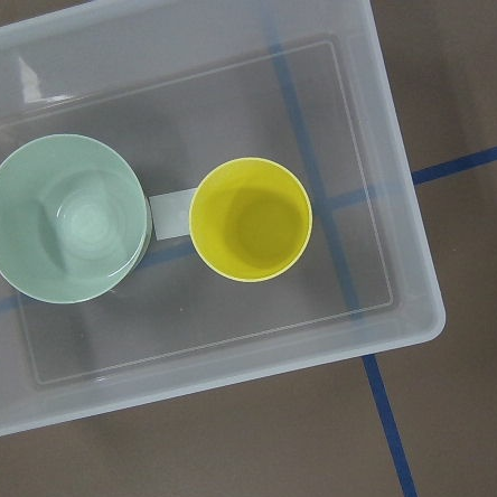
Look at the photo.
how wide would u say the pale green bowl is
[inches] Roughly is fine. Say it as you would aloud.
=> five inches
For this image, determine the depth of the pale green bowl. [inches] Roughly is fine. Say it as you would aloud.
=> sixteen inches
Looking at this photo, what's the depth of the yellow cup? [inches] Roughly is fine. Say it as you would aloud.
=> sixteen inches
